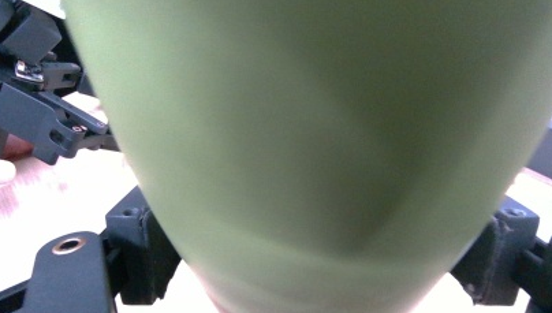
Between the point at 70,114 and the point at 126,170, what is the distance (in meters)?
0.064

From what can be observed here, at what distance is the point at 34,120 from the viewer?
18.8cm

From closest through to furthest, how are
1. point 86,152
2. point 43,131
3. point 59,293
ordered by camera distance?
point 59,293, point 43,131, point 86,152

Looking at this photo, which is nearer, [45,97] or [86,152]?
[45,97]

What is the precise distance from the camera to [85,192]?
23.4 centimetres

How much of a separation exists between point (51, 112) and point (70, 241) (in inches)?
6.29

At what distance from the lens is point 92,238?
0.220ft

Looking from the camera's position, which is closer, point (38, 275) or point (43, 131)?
point (38, 275)

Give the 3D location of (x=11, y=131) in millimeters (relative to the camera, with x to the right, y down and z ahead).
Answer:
(-168, -16, 189)

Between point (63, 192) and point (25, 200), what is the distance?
2.8cm

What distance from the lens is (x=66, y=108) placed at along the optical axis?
0.199 meters

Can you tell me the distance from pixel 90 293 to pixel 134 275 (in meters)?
0.020

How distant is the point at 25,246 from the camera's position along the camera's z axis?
0.204 m

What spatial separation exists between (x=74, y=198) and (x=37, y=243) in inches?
1.50

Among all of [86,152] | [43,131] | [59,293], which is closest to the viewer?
[59,293]

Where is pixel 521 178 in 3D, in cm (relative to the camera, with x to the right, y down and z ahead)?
(17.7, 1.6, 21.1)

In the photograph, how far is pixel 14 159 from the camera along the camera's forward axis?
26.8cm

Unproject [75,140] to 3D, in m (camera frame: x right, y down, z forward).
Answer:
(-0.127, -0.010, 0.189)

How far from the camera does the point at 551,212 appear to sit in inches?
7.47

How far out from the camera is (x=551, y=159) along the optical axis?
0.205m

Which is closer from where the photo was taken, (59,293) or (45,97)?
(59,293)

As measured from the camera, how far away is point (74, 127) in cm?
19.1

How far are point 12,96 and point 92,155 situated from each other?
90 mm
